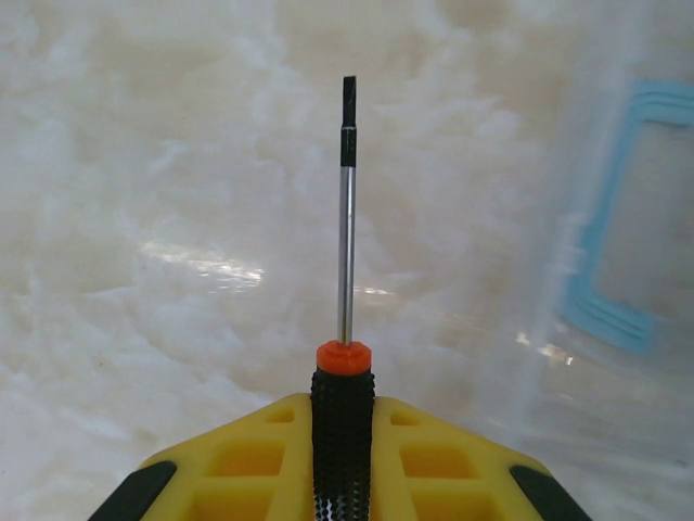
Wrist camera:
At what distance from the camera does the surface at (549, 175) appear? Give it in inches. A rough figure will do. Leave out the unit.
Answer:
8
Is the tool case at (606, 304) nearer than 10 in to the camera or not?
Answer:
Yes.
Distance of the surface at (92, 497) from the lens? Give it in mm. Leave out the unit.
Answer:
186
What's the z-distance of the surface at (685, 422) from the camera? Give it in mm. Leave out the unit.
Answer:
219
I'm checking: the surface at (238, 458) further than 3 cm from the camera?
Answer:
Yes.
